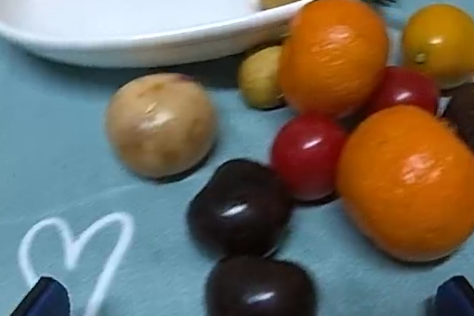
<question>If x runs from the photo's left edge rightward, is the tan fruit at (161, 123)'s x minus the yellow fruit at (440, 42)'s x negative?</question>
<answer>Yes.</answer>
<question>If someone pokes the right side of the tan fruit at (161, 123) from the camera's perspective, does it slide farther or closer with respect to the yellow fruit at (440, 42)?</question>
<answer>Farther.</answer>
